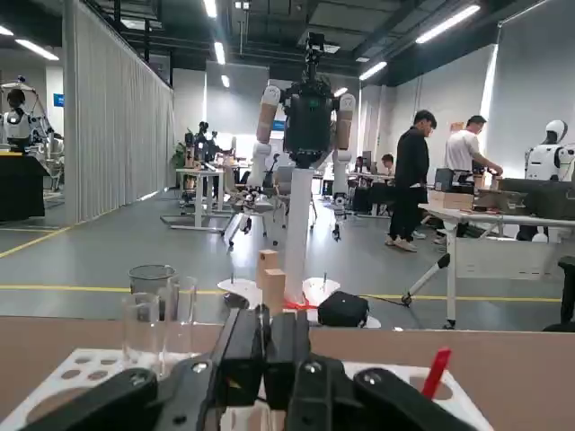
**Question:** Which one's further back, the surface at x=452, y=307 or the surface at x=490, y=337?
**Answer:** the surface at x=452, y=307

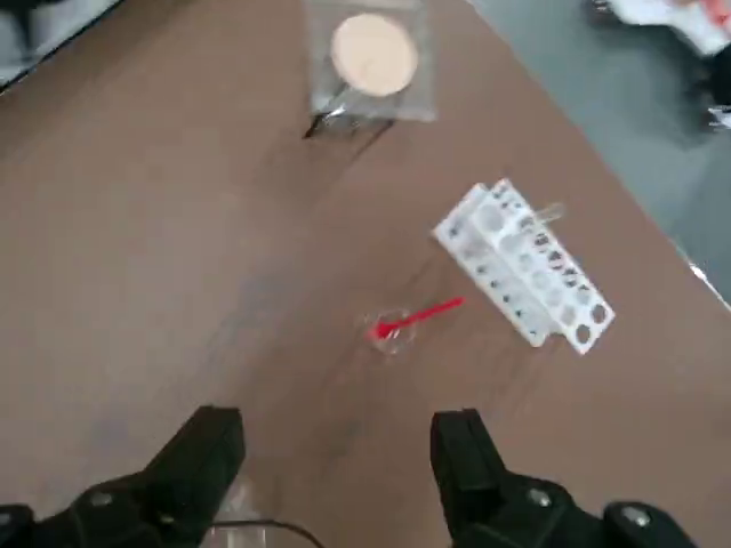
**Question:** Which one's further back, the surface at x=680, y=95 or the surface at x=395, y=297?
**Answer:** the surface at x=680, y=95

